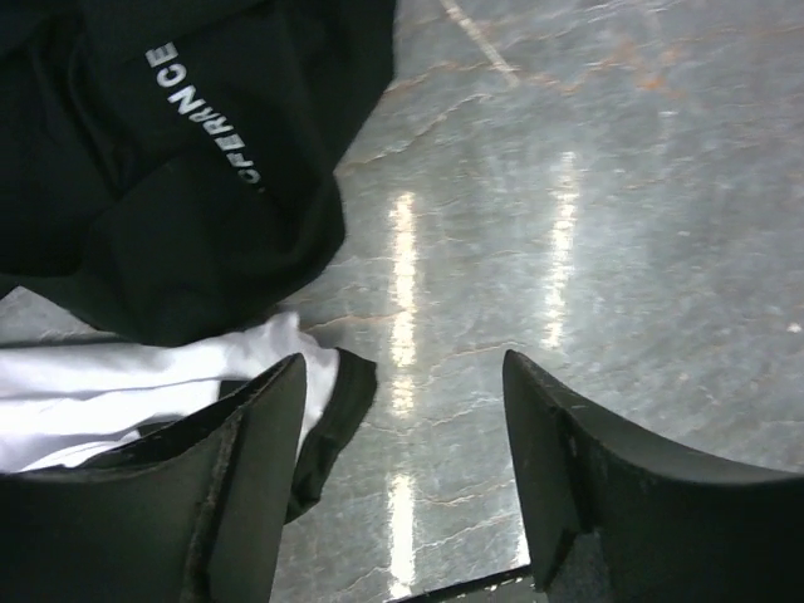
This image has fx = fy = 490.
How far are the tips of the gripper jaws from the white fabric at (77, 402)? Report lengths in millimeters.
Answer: 134 mm
